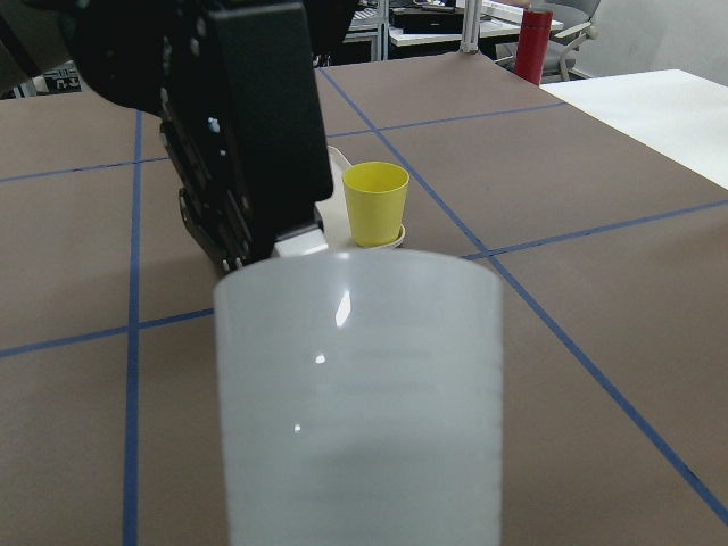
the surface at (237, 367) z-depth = 0.150 m
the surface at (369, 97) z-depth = 1.070 m
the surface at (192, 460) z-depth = 0.407 m
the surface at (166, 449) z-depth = 0.414 m
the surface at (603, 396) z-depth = 0.453 m
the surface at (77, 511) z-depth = 0.374 m
